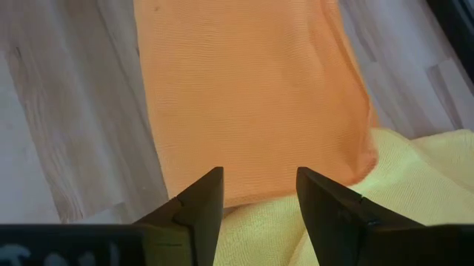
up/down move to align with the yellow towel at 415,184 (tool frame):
0.058 meters down
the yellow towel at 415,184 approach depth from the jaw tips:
0.084 meters
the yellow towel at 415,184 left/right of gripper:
Right
